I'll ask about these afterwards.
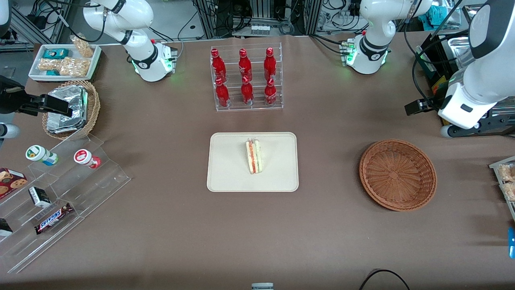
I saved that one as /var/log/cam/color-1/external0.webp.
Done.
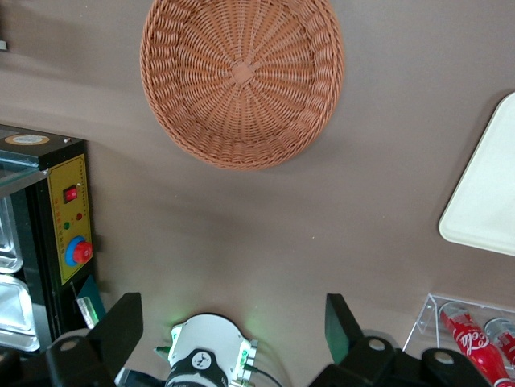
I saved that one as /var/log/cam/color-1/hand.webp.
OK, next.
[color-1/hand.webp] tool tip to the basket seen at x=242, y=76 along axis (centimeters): 36.2
